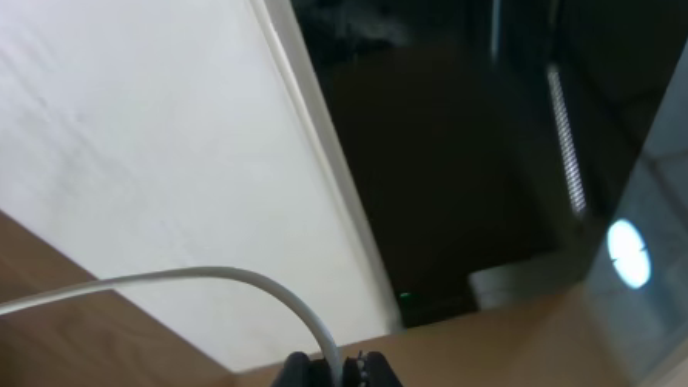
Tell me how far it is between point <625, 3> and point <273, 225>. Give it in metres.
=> roughly 0.495 metres
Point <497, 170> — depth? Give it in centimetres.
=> 76.6 centimetres, roughly.
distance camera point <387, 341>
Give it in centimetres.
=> Looks like 105.1 centimetres.
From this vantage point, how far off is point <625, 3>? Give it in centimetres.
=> I'd estimate 56.6 centimetres.
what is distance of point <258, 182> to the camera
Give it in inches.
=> 23.3 inches or so.
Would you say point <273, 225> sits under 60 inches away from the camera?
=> Yes.
